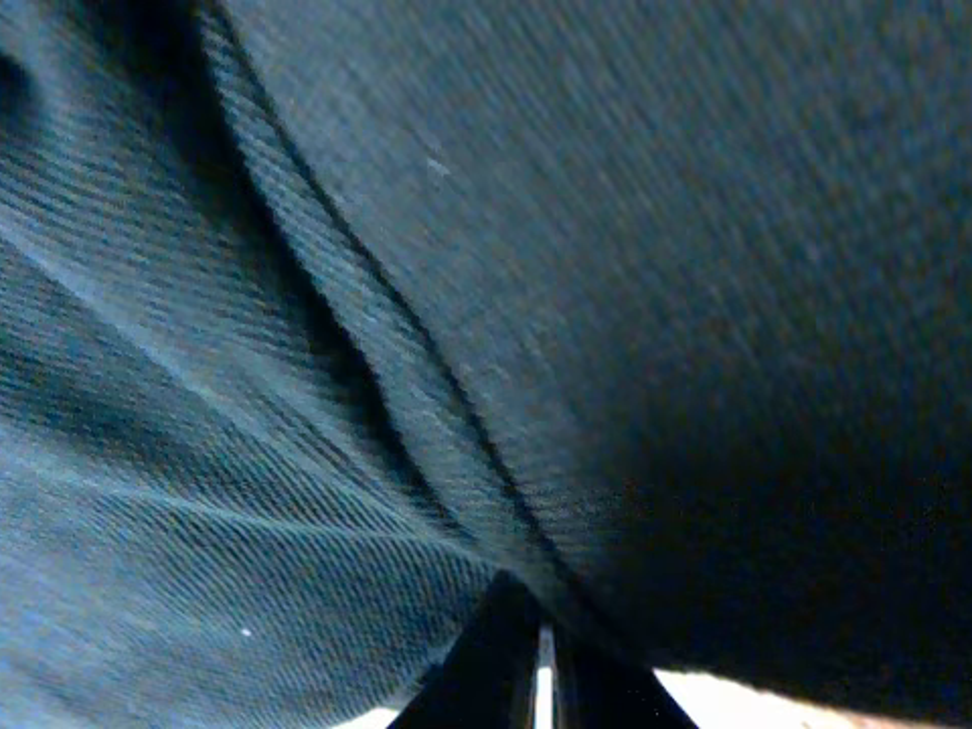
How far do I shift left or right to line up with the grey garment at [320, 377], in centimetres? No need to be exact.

3 centimetres to the left, roughly.

